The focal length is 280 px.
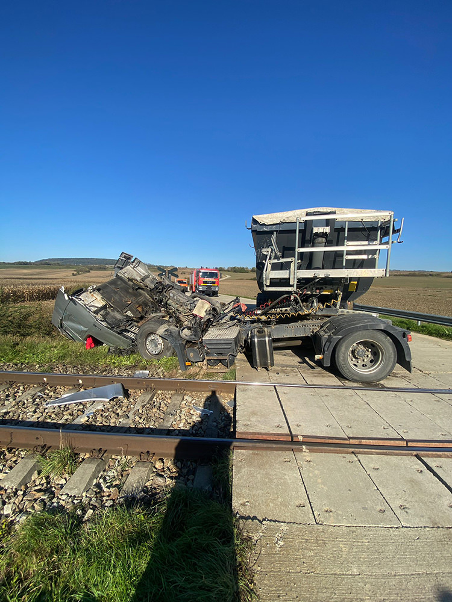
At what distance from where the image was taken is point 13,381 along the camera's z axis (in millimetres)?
5613

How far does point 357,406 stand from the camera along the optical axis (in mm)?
4258

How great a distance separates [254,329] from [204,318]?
4.41 feet

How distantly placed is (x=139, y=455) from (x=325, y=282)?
16.6 ft

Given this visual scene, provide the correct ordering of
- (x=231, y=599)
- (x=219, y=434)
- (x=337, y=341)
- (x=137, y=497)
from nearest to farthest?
(x=231, y=599) → (x=137, y=497) → (x=219, y=434) → (x=337, y=341)

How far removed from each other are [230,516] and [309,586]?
2.31 feet

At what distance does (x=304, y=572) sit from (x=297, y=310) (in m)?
4.80

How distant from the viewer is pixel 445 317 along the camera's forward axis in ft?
34.8

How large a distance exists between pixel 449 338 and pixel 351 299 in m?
5.66

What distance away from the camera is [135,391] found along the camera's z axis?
5.16 m

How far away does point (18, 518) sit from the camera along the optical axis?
250 cm

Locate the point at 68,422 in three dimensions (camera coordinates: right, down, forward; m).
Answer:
(-2.38, 1.84, 4.16)

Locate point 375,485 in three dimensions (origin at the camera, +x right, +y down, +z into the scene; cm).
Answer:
(146, 181, 270)

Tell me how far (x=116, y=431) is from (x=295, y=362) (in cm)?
434

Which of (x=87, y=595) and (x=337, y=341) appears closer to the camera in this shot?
(x=87, y=595)

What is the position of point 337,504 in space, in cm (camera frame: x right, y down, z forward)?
(98, 180, 243)

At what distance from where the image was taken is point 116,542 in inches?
83.6

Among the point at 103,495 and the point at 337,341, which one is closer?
the point at 103,495

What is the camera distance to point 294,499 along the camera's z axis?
2477 mm

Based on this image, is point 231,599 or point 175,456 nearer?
point 231,599

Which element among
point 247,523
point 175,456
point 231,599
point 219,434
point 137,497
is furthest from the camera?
point 219,434

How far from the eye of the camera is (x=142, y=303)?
785 centimetres

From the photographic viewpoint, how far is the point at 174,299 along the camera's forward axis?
719cm
